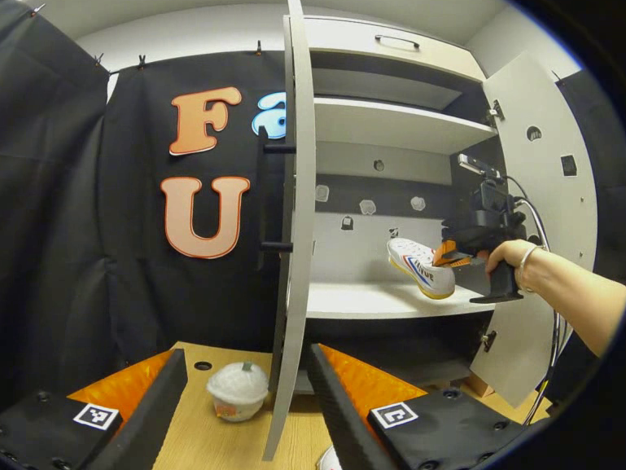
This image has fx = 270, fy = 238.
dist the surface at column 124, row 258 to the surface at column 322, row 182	74.0cm
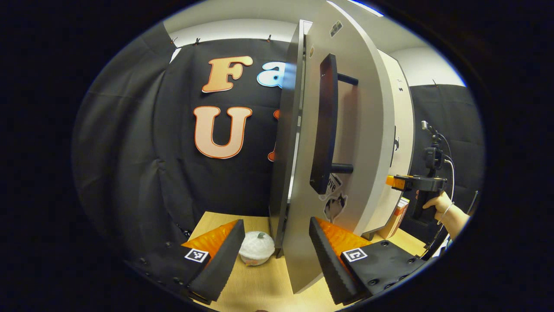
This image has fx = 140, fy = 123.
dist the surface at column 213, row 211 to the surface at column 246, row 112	71.3cm
